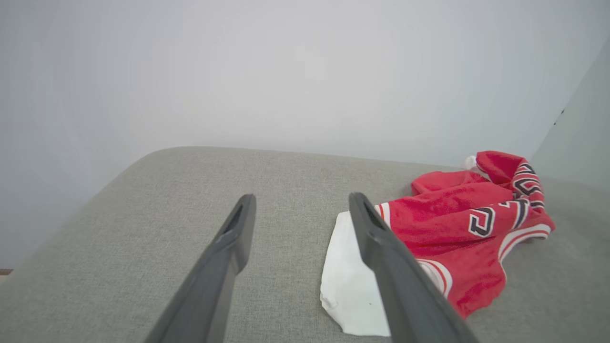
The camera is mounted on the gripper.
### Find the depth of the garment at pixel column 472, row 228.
around 9.3 inches

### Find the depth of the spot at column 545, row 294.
around 9.4 inches

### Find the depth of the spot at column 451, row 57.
around 21.3 inches

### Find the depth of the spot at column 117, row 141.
around 25.3 inches

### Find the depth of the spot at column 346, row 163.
around 17.8 inches

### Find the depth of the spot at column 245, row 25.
around 19.7 inches

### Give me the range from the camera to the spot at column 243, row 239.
around 3.0 inches

